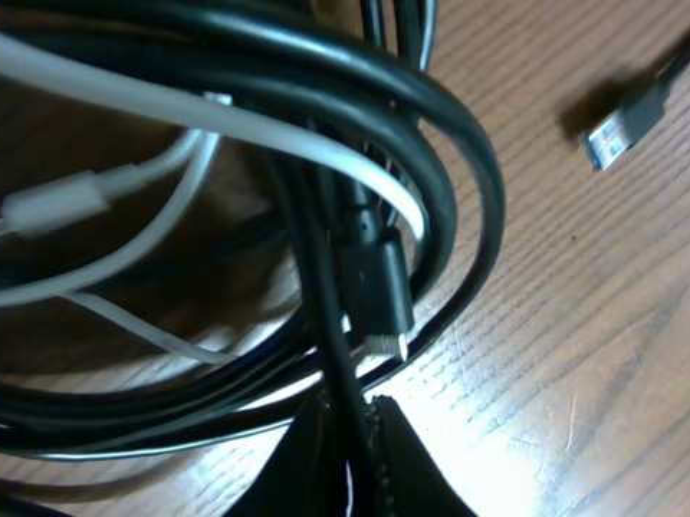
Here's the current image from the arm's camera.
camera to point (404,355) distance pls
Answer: Depth: 3.6 in.
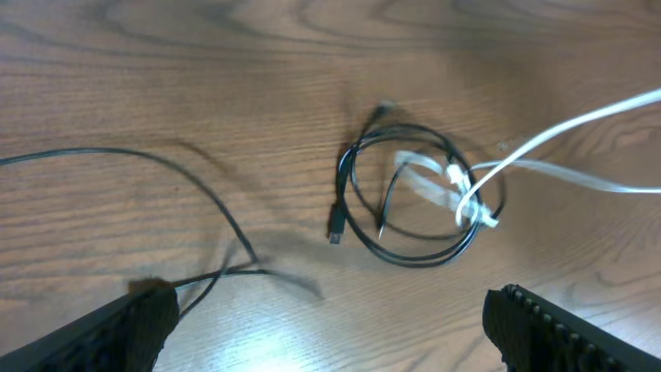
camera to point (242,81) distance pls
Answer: Depth: 14.2 in.
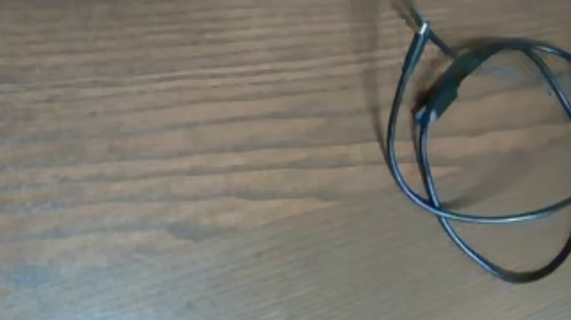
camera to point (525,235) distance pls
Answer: Depth: 16.8 in.
